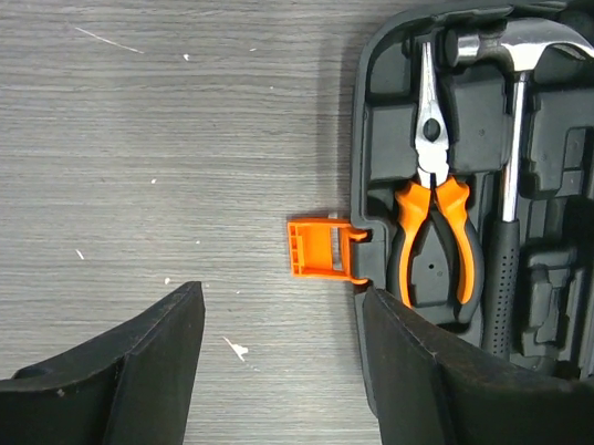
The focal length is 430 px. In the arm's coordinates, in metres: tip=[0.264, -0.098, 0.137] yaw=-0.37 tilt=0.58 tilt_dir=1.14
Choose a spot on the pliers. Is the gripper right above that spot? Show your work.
Pliers: at (433, 144)
Spot straight below the gripper: (273, 211)
Gap right in the image ≈ 0.085 m
Gap up in the image ≈ 0.044 m
Image right, in the arm's axes = (cos(yaw), sin(yaw)) = (cos(-0.37), sin(-0.37)) = (0.932, -0.362)
Image up, in the arm's axes = (-sin(yaw), cos(yaw)) = (0.362, 0.932)
Move = gap right × image right + gap up × image up = 0.085 × (0.932, -0.362) + 0.044 × (0.362, 0.932) = (0.095, 0.010) m
Goal = tip + move = (0.264, -0.098) + (0.095, 0.010) = (0.359, -0.088) m
Length of the move = √(0.095² + 0.010²) = 0.096 m
Lined up (within 0.02 m)? 0.096 ≥ 0.02, so no
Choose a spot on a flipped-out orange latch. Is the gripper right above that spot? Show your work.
Flipped-out orange latch: at (309, 233)
Spot straight below the gripper: (273, 211)
Gap right in the image ≈ 0.022 m
Gap up in the image ≈ -0.012 m
Image right, in the arm's axes = (cos(yaw), sin(yaw)) = (cos(-0.37), sin(-0.37)) = (0.932, -0.362)
Image up, in the arm's axes = (-sin(yaw), cos(yaw)) = (0.362, 0.932)
Move = gap right × image right + gap up × image up = 0.022 × (0.932, -0.362) + (-0.012) × (0.362, 0.932) = (0.016, -0.019) m
Goal = tip + move = (0.264, -0.098) + (0.016, -0.019) = (0.280, -0.117) m
Length of the move = √(0.016² + (-0.019)²) = 0.025 m
Lined up (within 0.02 m)? 0.025 ≥ 0.02, so no
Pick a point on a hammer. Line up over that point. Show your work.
Hammer: at (516, 44)
Spot straight below the gripper: (273, 211)
Gap right in the image ≈ 0.119 m
Gap up in the image ≈ 0.093 m
Image right, in the arm's axes = (cos(yaw), sin(yaw)) = (cos(-0.37), sin(-0.37)) = (0.932, -0.362)
Image up, in the arm's axes = (-sin(yaw), cos(yaw)) = (0.362, 0.932)
Move = gap right × image right + gap up × image up = 0.119 × (0.932, -0.362) + 0.093 × (0.362, 0.932) = (0.145, 0.044) m
Goal = tip + move = (0.264, -0.098) + (0.145, 0.044) = (0.409, -0.054) m
Length of the move = √(0.145² + 0.044²) = 0.152 m
Lined up before moving (within 0.02 m)? 0.152 ≥ 0.02, so no
